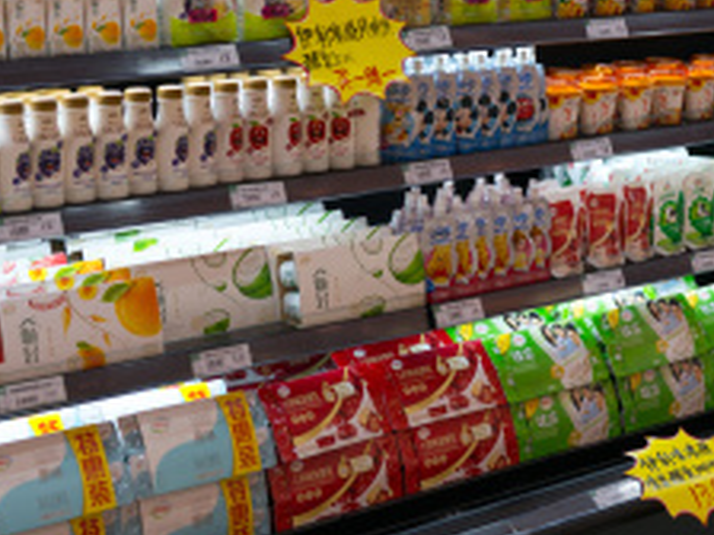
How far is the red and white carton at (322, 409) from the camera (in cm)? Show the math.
Endpoints: (268, 427), (373, 394)
Physical size ≈ 23.7 cm
Size in pixels = sqrt((373 - 268)^2 + (427 - 394)^2) = 110 px
Focal length ≈ 1380 px
Distance = focal length * physical size / size in pixels = 1380 * 23.7 / 110 = 297.3 cm
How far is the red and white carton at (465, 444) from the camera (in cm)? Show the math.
Endpoints: (402, 463), (515, 433)
Physical size ≈ 26.4 cm
Size in pixels = sqrt((515 - 402)^2 + (463 - 433)^2) = 117 px
Distance = focal length * physical size / size in pixels = 1380 * 26.4 / 117 = 311.4 cm
